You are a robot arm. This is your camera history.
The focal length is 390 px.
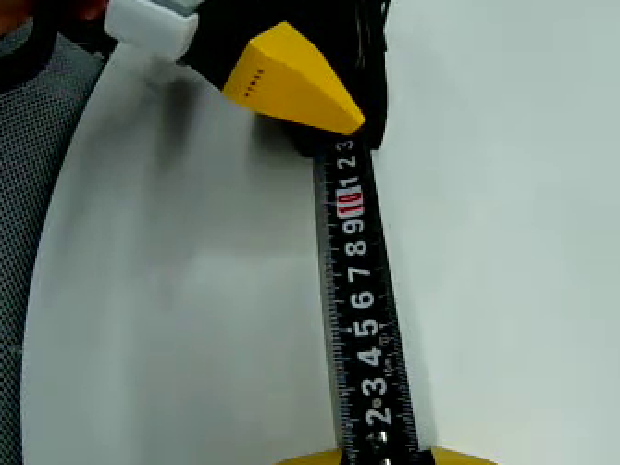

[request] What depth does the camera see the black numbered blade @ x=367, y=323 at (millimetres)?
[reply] About 117 mm.
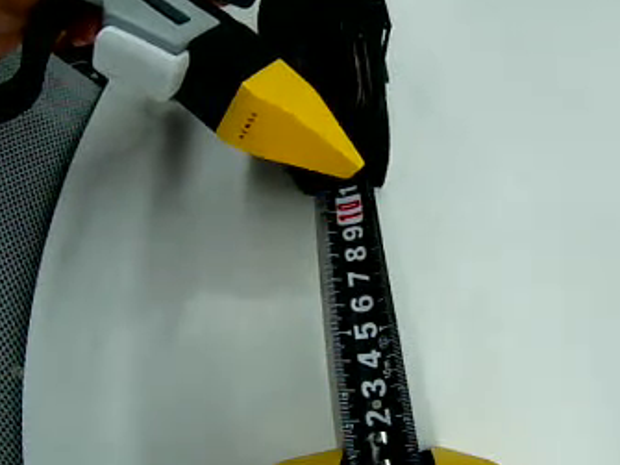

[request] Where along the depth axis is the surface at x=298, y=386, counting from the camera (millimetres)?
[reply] 138 mm from the camera.
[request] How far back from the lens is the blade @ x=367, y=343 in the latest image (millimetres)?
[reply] Depth: 116 mm.
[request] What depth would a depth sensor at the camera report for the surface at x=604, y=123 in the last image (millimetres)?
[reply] 157 mm from the camera.
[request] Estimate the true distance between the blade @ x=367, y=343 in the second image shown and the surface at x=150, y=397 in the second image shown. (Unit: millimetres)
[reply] Around 101 mm.
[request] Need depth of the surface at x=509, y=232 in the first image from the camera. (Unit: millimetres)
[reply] That's 138 mm.
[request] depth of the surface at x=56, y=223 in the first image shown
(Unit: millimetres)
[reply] 212 mm, roughly.
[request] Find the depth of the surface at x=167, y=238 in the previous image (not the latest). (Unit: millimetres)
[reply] Around 178 mm.
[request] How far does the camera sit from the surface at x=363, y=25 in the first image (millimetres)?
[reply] 139 mm or so.
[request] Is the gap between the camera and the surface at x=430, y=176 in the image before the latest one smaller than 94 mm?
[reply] No
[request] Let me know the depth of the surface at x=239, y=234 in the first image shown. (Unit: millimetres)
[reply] About 169 mm.
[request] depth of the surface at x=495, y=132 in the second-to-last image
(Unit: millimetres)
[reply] Maybe 161 mm.
